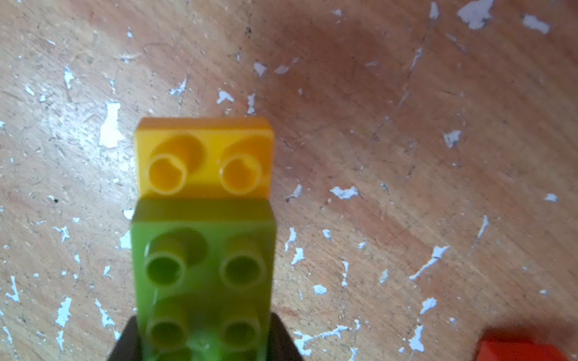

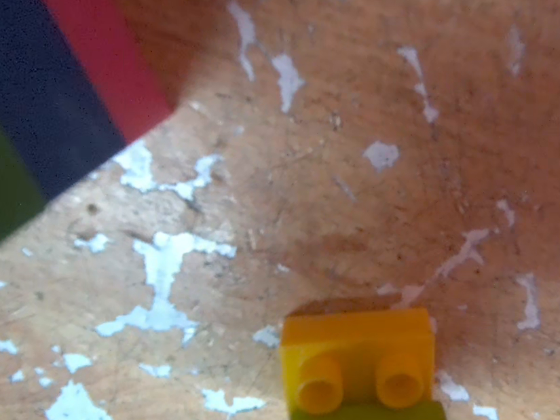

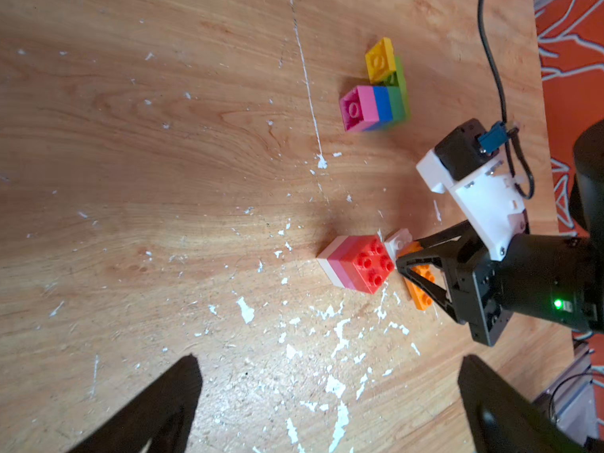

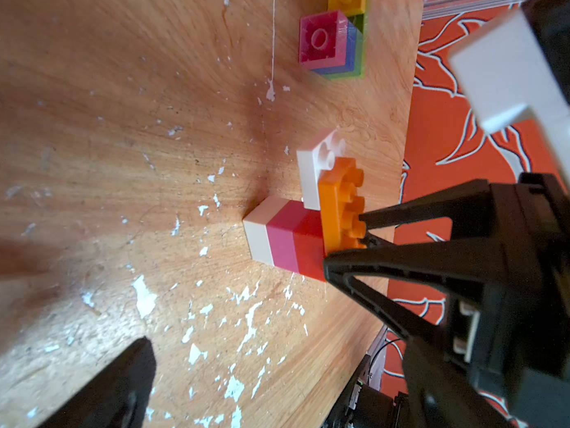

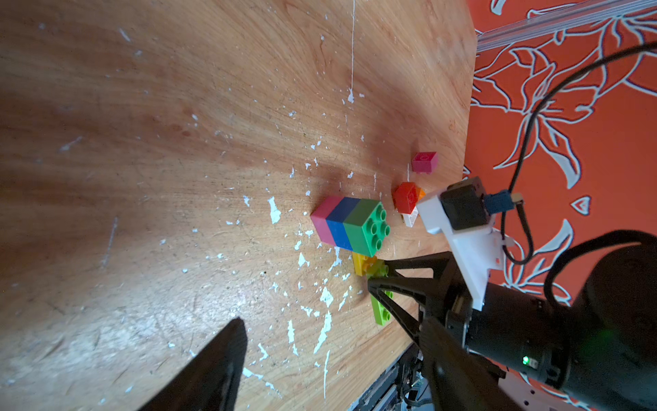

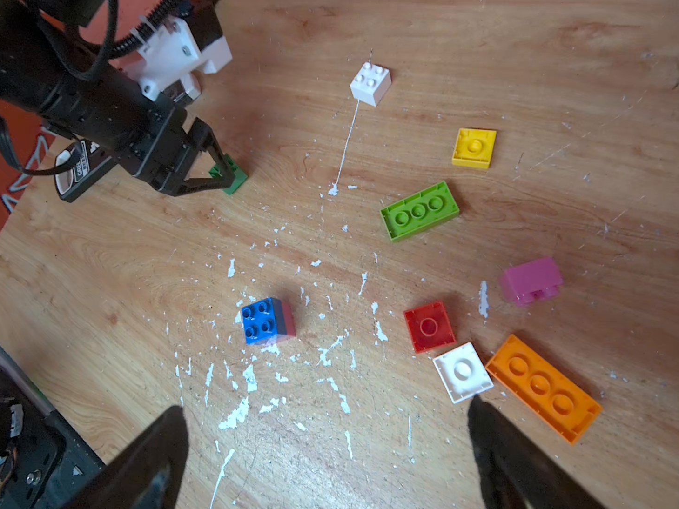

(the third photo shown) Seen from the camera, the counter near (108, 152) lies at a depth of 185 mm.
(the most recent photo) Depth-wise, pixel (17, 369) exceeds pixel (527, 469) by 340 mm.
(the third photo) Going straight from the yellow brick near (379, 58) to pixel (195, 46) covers 179 mm.
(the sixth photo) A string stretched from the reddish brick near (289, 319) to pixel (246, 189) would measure 165 mm.
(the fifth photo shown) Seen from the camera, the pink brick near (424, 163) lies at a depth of 360 mm.
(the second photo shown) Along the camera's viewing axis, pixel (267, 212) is 93 mm out.
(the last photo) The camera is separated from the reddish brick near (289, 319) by 300 mm.
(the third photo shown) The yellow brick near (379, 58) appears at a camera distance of 272 mm.
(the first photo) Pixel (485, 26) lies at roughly 133 mm from the camera.
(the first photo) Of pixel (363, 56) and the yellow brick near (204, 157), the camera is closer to the yellow brick near (204, 157).
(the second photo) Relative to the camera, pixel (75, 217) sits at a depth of 98 mm.
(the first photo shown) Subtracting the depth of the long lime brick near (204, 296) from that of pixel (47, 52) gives 32 mm.
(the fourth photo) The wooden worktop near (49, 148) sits 89 mm from the camera.
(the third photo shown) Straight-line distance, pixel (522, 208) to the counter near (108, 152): 291 mm.
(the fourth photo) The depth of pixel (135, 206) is 118 mm.
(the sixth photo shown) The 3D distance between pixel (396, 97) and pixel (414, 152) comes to 71 mm.
